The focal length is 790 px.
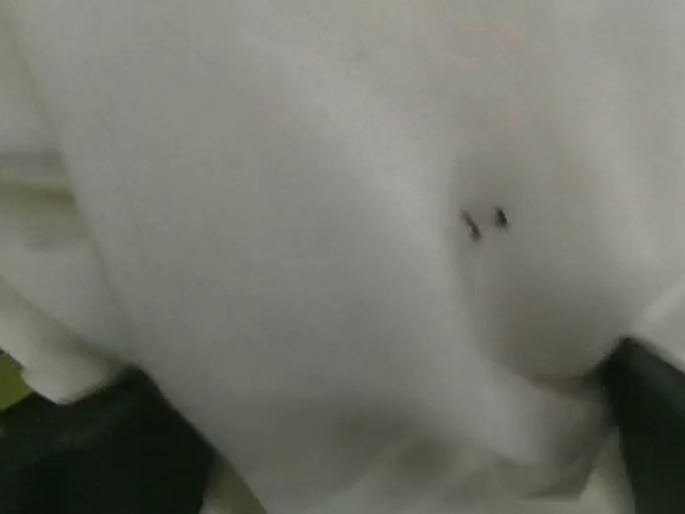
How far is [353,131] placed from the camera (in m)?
0.108

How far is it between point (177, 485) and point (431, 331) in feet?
0.147

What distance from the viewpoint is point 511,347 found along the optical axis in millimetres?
121

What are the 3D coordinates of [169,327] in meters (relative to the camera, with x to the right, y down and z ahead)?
(-0.025, 0.010, 0.117)

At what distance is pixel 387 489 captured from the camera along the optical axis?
124mm

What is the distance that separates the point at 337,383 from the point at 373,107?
0.040 m

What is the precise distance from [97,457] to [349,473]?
43mm

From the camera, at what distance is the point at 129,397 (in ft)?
0.361

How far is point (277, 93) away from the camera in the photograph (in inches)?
4.22

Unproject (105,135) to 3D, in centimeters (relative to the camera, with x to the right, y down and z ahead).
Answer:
(-3.2, -1.7, 11.2)

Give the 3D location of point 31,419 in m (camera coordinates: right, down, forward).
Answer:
(-0.039, 0.021, 0.104)

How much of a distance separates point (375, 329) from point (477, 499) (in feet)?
0.118

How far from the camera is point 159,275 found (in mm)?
114

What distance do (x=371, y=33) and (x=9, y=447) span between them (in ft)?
0.232

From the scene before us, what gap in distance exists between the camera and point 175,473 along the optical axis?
120mm

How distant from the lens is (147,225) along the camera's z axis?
11.3 centimetres

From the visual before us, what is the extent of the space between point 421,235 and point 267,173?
0.023m

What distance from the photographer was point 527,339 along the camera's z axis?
121 mm
